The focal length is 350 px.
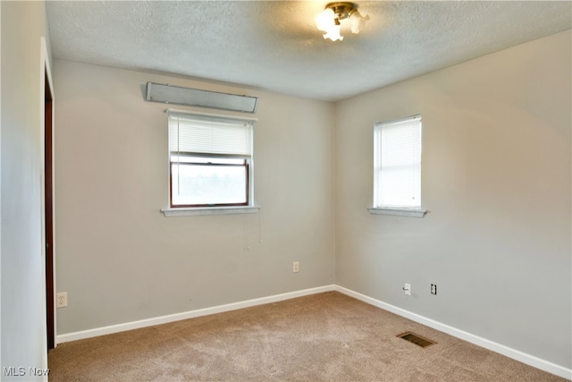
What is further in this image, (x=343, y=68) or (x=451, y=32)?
(x=343, y=68)

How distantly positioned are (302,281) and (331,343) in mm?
1364

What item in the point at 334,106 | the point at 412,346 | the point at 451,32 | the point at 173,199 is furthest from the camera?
the point at 334,106

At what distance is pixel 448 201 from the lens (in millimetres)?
3193

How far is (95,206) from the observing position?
3.11 meters

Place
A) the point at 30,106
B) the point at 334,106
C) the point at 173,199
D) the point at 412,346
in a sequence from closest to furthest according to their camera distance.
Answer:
the point at 30,106 → the point at 412,346 → the point at 173,199 → the point at 334,106

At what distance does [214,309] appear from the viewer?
3688 millimetres

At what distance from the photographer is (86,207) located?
3.07m

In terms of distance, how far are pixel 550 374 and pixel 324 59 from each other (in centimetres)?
291

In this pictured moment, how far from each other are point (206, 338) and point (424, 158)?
2.60 metres

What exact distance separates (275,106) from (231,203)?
48.5 inches

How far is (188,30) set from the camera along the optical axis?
2436 millimetres

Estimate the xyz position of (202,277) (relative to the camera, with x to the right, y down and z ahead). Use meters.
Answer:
(-0.86, 0.89, 3.63)

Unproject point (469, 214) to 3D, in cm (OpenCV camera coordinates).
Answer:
(158, 20, 303)

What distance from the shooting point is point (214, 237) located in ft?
12.1

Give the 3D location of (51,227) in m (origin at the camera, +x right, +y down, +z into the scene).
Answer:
(-1.90, 0.30, 2.85)

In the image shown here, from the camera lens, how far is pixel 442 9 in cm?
215

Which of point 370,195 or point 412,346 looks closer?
point 412,346

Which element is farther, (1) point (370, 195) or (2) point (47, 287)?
(1) point (370, 195)

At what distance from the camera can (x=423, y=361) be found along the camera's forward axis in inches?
105

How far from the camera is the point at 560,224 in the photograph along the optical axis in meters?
2.48

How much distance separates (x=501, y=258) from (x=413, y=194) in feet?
3.26

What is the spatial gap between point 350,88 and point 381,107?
0.39m
